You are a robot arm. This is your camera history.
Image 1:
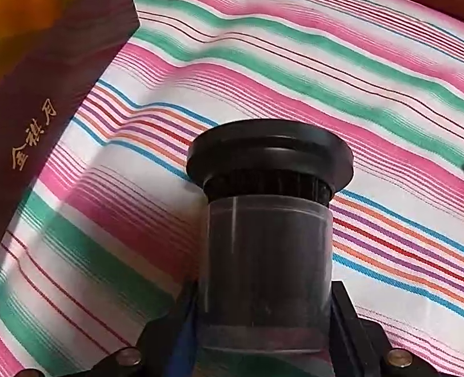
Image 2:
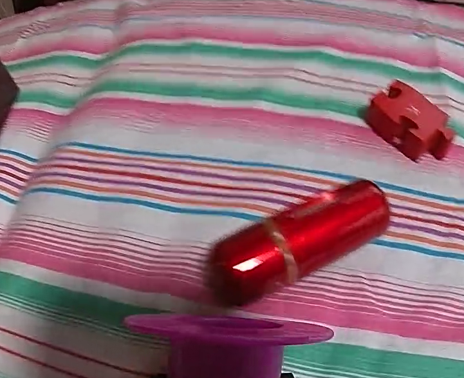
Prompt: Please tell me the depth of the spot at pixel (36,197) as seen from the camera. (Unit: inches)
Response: 7.2 inches.

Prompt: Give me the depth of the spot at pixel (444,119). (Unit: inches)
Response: 7.1 inches.

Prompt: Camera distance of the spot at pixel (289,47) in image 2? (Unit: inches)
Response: 9.7 inches.

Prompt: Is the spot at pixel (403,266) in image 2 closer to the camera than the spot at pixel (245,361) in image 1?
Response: Nope.

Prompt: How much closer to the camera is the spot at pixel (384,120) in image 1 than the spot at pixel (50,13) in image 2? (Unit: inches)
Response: 7.3 inches.

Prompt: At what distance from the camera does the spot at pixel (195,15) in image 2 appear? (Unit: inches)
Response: 11.3 inches.

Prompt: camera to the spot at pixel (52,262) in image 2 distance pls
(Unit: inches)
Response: 6.3 inches.

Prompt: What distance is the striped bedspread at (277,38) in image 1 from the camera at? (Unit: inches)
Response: 8.3 inches.

